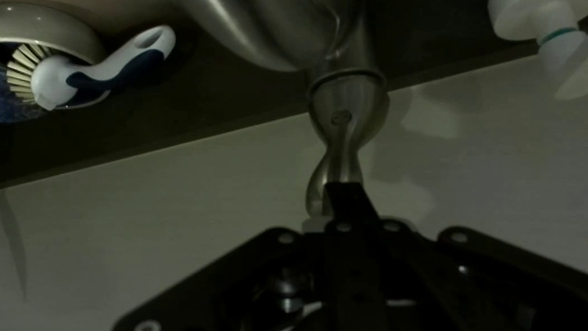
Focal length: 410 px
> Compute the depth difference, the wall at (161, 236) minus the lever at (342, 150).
Approximately 196 millimeters
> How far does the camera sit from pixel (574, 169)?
Approximately 301 millimeters
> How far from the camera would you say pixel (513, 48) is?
Approximately 321 millimeters
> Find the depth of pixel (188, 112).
Approximately 415 millimeters
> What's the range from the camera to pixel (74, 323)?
Approximately 419 millimeters
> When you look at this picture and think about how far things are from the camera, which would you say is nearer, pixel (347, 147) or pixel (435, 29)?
Pixel (347, 147)
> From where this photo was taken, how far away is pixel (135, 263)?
Approximately 411 millimeters
